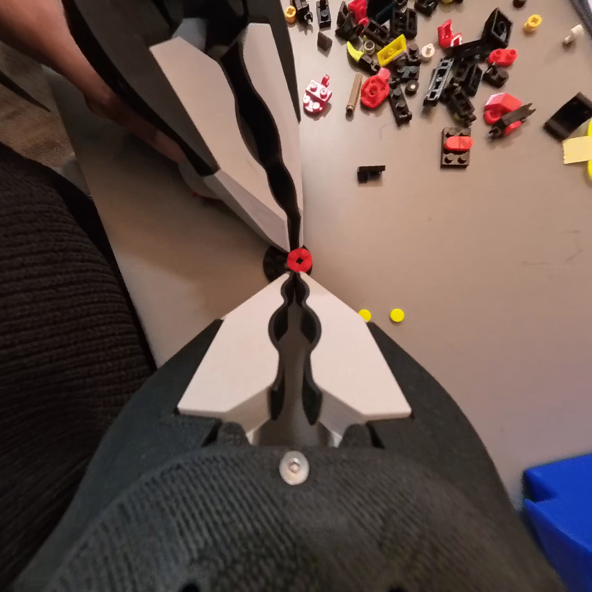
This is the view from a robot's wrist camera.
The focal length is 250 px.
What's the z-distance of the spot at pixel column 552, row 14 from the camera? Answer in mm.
Depth: 158 millimeters.
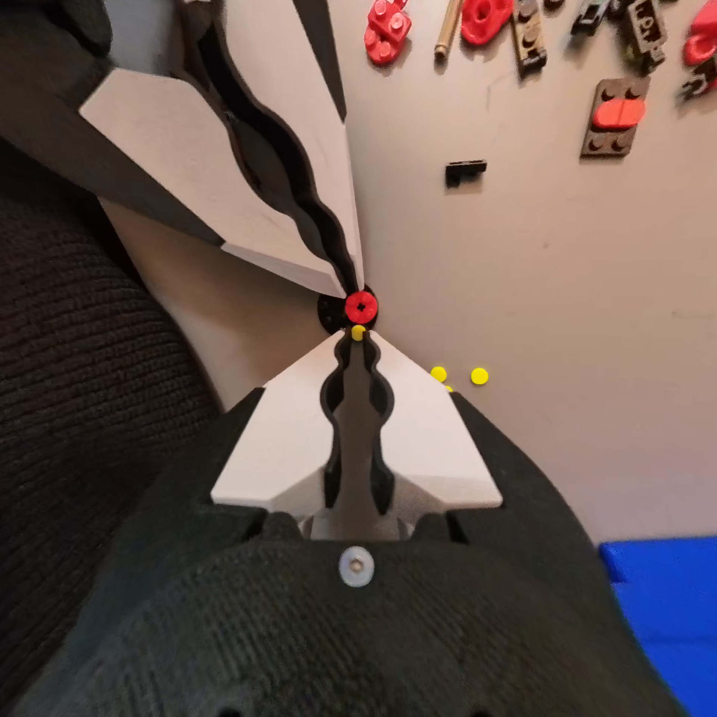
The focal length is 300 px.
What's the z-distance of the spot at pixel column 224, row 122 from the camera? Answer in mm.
Depth: 84 millimeters.
